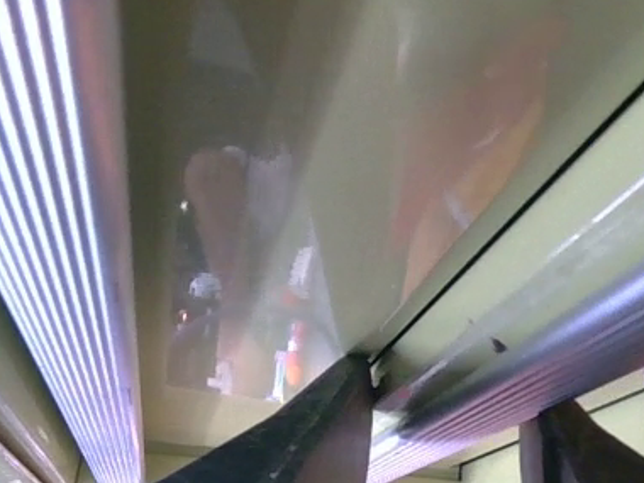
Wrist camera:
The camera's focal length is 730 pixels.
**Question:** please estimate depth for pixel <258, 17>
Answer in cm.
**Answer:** ~8.2 centimetres

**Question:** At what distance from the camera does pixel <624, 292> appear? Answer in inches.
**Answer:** ~3.2 inches

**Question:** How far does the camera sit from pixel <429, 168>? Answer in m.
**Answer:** ~0.097 metres

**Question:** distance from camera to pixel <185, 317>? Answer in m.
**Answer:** ~0.148 metres

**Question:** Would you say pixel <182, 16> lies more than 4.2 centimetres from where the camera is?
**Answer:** yes

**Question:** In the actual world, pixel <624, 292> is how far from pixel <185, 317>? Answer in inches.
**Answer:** ~3.6 inches

